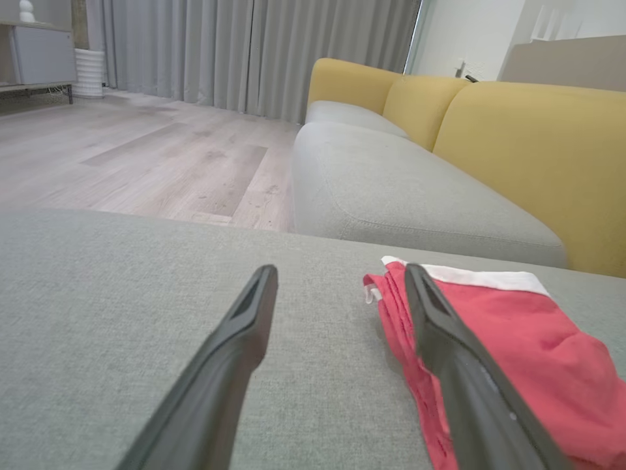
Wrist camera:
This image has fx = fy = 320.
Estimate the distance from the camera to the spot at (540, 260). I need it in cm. 62.4 centimetres, roughly.
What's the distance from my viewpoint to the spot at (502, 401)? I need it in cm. 5.7 centimetres or so.
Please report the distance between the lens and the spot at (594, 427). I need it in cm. It's about 15.1 centimetres away.
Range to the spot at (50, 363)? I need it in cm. 18.2 centimetres from the camera.
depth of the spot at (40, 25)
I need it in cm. That's 200.2 centimetres.
